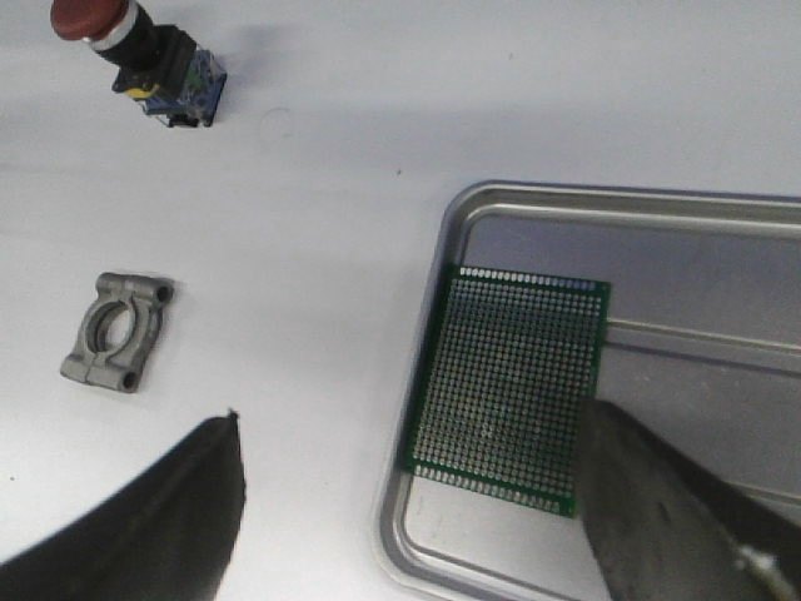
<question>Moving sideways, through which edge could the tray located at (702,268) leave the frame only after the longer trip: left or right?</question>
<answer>Left</answer>
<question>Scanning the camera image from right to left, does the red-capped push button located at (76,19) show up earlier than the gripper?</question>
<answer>No</answer>
